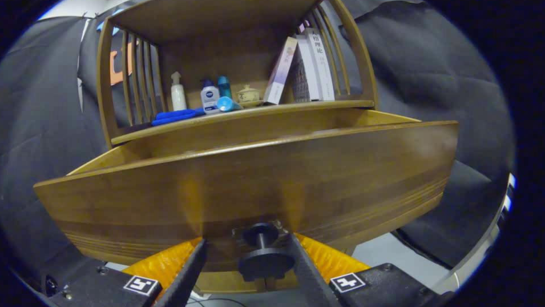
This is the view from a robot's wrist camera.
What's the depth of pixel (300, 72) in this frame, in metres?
0.505 metres.

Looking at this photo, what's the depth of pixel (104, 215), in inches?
4.3 inches.

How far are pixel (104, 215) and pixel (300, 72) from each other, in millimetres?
584 millimetres.

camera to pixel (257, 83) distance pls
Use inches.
23.7 inches.

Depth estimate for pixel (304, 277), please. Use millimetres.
88 millimetres.

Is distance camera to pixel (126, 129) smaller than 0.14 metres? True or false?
False.

